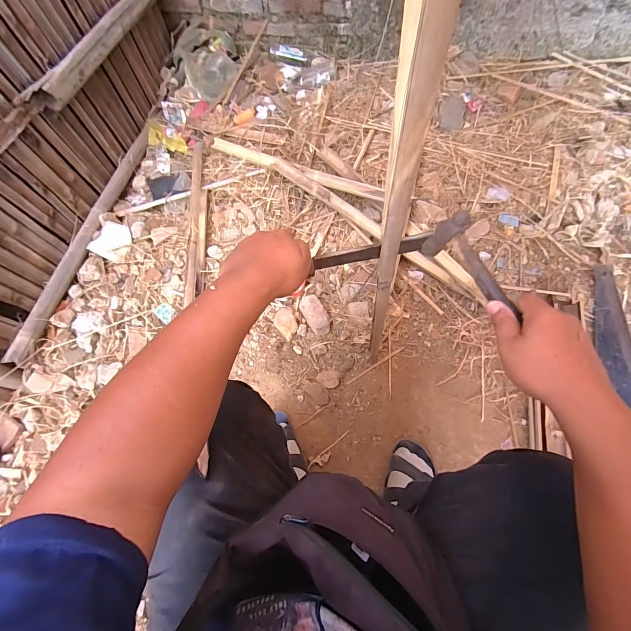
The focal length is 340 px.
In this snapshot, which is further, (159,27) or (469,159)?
(159,27)

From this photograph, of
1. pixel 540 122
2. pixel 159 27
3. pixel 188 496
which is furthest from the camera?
pixel 159 27

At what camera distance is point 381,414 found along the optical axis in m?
0.834

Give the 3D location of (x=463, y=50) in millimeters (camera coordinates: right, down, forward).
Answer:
(595, -1065, 1345)

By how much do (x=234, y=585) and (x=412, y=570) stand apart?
19.0cm

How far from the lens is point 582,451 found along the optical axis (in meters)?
0.271

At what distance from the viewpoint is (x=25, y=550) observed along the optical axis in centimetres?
20.2

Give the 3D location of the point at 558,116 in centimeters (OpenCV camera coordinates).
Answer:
(85.2, -70.0, 117.6)

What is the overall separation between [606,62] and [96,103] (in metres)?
1.938

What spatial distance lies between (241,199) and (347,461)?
863mm

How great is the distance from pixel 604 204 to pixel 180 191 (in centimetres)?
136.2

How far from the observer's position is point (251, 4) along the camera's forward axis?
4.579 feet

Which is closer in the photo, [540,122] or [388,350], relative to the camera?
[388,350]

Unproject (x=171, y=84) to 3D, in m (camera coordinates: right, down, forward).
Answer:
(-0.598, -0.958, 1.389)

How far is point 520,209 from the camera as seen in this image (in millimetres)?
1051

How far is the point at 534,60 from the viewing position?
4.523 ft

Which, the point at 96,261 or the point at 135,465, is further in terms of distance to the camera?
the point at 96,261

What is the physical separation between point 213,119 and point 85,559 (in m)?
1.466

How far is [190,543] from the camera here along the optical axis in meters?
0.378

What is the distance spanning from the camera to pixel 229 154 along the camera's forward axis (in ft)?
3.870

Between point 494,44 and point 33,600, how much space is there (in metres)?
1.939

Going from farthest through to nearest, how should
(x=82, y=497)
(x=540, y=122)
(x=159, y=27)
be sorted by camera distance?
(x=159, y=27) → (x=540, y=122) → (x=82, y=497)

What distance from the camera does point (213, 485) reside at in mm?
394
